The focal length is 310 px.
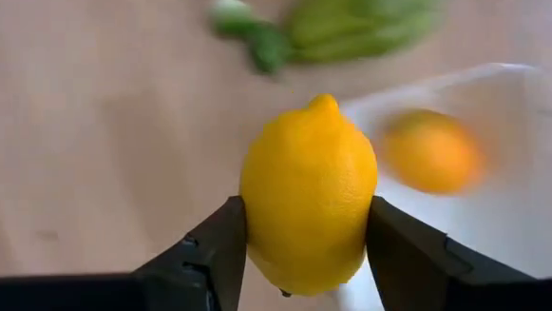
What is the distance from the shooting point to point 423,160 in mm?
204

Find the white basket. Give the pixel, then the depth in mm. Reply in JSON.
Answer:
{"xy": [478, 215], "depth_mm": 270}

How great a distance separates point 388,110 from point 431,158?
0.181 ft

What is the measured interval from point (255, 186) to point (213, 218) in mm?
19

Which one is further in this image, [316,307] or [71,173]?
[316,307]

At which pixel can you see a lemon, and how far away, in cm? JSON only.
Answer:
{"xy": [309, 195], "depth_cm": 9.3}

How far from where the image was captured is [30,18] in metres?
0.207

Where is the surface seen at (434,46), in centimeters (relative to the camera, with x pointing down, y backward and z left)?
(-8.7, -24.5, -12.7)

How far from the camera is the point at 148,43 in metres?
0.218

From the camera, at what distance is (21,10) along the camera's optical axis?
0.675 ft

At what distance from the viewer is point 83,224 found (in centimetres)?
23.0

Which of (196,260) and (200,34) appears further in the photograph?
(200,34)

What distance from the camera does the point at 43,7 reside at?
0.207 m

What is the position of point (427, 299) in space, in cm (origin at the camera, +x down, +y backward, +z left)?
(3.2, -6.8, -3.4)

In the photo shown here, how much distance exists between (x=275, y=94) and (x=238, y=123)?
0.114 feet

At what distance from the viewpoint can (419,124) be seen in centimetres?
20.2

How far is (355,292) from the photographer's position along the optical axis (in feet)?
0.869

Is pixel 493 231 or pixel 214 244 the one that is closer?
pixel 214 244

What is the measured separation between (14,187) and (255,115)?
0.594 feet
